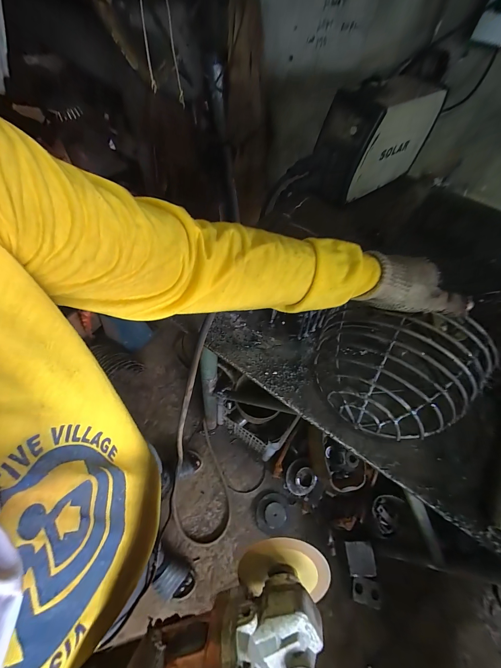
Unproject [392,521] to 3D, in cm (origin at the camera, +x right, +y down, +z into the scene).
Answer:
(54.5, 72.0, 103.9)

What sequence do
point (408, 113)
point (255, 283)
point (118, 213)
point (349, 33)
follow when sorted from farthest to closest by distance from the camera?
point (349, 33), point (408, 113), point (255, 283), point (118, 213)

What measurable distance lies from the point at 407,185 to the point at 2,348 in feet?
3.231

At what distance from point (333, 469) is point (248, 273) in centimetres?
100.6

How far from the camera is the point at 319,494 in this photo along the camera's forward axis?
3.572 feet

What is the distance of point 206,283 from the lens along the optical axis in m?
0.275

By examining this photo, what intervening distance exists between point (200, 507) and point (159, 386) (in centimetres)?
57.4

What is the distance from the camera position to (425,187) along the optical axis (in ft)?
2.558

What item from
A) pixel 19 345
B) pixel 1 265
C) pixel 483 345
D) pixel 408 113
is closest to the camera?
pixel 1 265

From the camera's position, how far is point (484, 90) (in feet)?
2.303

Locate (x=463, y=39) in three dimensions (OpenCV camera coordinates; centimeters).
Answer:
(50.9, -70.5, 64.8)

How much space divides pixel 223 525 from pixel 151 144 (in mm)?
1512

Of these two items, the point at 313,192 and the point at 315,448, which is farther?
the point at 315,448

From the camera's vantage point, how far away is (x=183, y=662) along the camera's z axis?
0.218 meters

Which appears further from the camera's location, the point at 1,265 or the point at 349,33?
the point at 349,33

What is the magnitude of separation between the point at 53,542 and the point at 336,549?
1.148 meters

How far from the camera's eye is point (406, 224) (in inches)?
34.80

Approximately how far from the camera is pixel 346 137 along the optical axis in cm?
65.4

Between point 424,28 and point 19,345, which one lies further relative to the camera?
point 424,28

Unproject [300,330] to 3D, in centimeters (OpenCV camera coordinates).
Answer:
(9.6, -0.6, 51.9)

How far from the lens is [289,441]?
1108 millimetres

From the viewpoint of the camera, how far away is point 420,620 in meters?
0.925

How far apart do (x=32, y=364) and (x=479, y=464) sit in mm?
574
